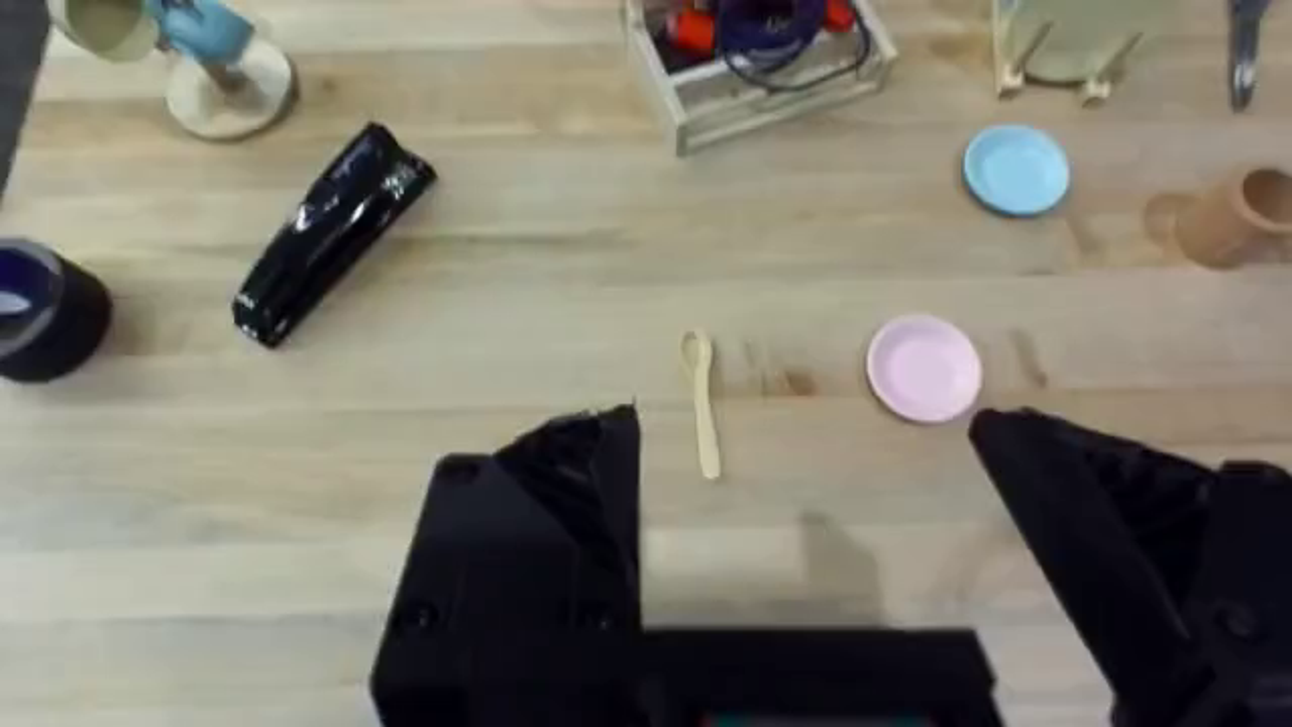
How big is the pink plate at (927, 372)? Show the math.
True size ≈ 8.2 cm
Edge pixels: (865, 369), (982, 369)
Apparent size = 982 − 865 = 117 px
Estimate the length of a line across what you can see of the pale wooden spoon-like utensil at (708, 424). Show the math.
True size ≈ 10.9 cm
Edge pixels: (694, 330), (717, 477)
Apparent size = √((717 − 694)² + (477 − 330)²) = 149 px
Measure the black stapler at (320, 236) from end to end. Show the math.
True size ≈ 17.2 cm
Edge pixels: (235, 325), (403, 150)
Apparent size = √((403 − 235)² + (325 − 150)²) = 243 px
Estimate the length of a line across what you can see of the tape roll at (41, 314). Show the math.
True size ≈ 9.0 cm
Edge pixels: (56, 253), (56, 378)
Apparent size = 378 − 253 = 125 px
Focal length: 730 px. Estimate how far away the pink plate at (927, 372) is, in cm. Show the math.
Distance from the camera = focal length × true size / apparent size = 730 × 8.2 / 117 = 51.2 cm
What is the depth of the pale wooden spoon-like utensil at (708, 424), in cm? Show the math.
Distance from the camera = focal length × true size / apparent size = 730 × 10.9 / 149 = 53.4 cm
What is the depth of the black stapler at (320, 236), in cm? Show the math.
Distance from the camera = focal length × true size / apparent size = 730 × 17.2 / 243 = 51.7 cm
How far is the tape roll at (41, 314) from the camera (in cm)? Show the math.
Distance from the camera = focal length × true size / apparent size = 730 × 9.0 / 125 = 52.6 cm
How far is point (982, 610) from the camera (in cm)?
47.8
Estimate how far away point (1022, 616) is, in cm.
47.7
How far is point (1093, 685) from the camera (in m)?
0.46
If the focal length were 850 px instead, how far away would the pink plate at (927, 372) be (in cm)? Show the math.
Distance from the camera = focal length × true size / apparent size = 850 × 8.2 / 117 = 59.6 cm
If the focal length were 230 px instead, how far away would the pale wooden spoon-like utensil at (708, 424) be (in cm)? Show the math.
Distance from the camera = focal length × true size / apparent size = 230 × 10.9 / 149 = 16.8 cm
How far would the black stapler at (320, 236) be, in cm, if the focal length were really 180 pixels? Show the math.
Distance from the camera = focal length × true size / apparent size = 180 × 17.2 / 243 = 12.7 cm
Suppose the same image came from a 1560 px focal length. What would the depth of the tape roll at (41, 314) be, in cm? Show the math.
Distance from the camera = focal length × true size / apparent size = 1560 × 9.0 / 125 = 112.3 cm
